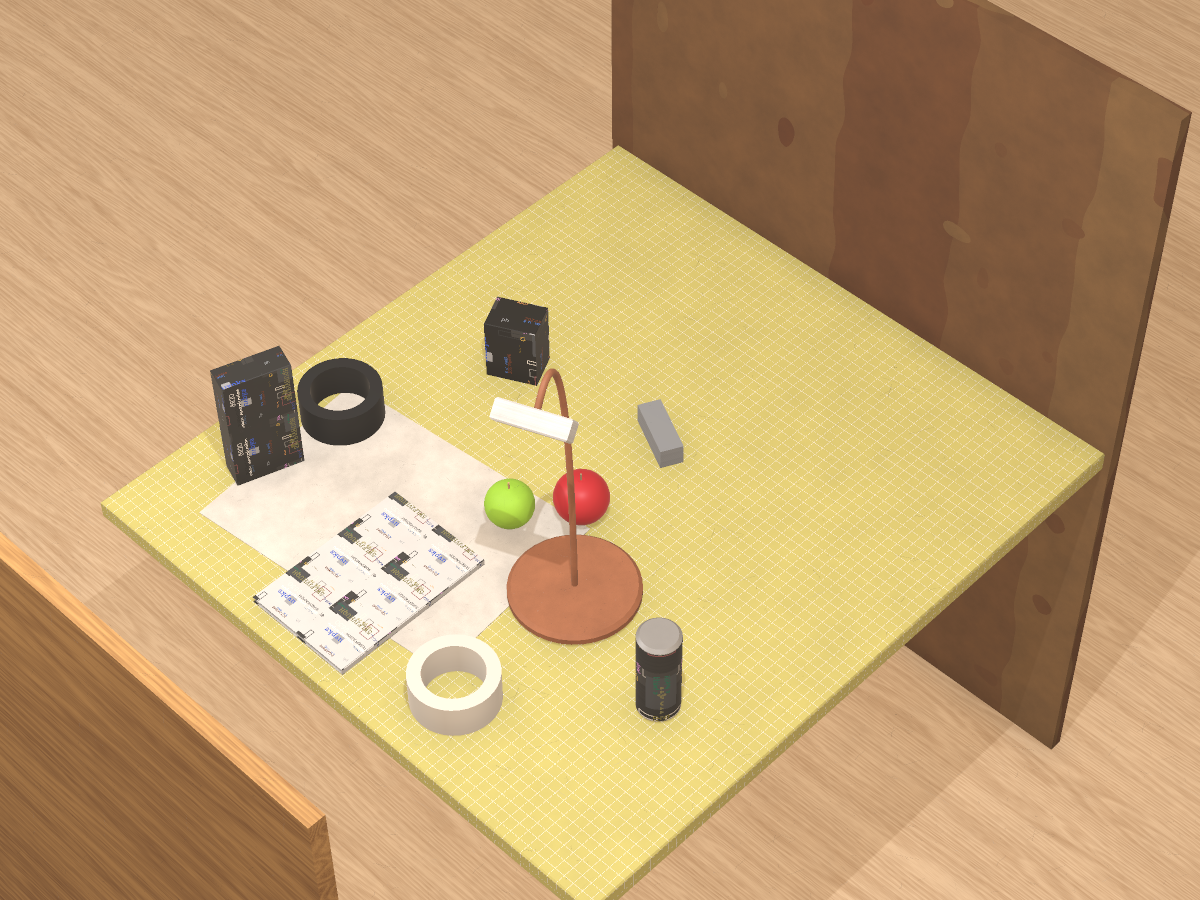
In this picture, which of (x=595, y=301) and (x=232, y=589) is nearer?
(x=232, y=589)

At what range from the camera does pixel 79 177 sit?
14.931 feet

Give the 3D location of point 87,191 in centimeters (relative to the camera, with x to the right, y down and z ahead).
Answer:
(-89.9, -45.3, 452.6)

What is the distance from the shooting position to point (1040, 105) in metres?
2.981

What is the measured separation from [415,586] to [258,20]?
2.036 m

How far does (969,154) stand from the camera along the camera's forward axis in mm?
3118

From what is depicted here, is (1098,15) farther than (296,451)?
Yes

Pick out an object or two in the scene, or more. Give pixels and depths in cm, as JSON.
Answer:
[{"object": "block", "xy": [660, 433], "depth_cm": 323.9}]

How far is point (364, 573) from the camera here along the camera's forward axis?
311.6cm

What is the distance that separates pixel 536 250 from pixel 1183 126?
3.245 ft

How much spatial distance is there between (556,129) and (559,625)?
69.35 inches

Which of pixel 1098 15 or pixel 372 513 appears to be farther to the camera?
pixel 1098 15

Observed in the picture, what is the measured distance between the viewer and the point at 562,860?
285.1cm

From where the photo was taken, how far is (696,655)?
119.71 inches

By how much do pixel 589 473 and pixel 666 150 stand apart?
0.621 metres

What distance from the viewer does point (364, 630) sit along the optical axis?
120.35 inches

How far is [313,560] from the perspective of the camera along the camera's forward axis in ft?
10.269

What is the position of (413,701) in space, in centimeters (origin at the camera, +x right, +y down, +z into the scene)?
(-21.4, 28.8, 295.7)
